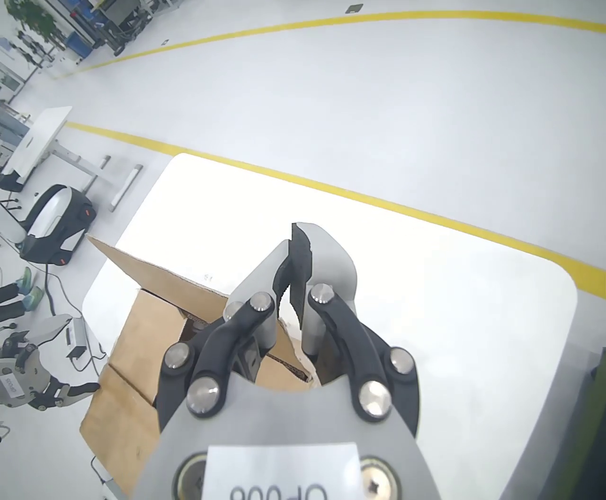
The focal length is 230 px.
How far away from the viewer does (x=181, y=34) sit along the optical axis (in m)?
2.628

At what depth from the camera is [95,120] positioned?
2685 mm

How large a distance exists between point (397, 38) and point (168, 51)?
270.5cm

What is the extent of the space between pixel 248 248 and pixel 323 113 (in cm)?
121.6

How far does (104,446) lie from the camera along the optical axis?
0.284m

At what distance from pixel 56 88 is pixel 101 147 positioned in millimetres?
4195

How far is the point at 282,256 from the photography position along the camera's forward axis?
116mm

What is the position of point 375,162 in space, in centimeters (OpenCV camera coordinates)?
(41.1, -41.2, 112.5)

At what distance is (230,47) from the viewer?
2046mm

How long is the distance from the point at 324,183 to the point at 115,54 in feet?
15.593

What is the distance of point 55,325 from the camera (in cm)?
28.6

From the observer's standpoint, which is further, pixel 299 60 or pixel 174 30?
pixel 174 30

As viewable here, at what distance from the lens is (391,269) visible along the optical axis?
0.368 metres

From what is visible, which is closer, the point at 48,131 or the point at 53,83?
the point at 48,131

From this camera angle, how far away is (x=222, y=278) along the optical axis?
0.498 metres

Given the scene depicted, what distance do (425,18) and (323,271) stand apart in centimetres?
210.4

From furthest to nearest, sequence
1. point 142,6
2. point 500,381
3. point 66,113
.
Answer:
point 142,6 → point 66,113 → point 500,381

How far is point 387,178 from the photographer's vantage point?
1074 mm

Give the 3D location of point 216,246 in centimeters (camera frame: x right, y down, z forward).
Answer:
(-18.3, 0.8, 53.3)

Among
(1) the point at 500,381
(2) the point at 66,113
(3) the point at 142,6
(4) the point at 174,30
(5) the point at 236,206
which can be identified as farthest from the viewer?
(3) the point at 142,6

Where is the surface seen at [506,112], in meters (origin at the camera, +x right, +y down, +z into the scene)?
(1.014, -0.621, 0.968)

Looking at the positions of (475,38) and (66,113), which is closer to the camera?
(475,38)

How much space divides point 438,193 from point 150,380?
1.145 m
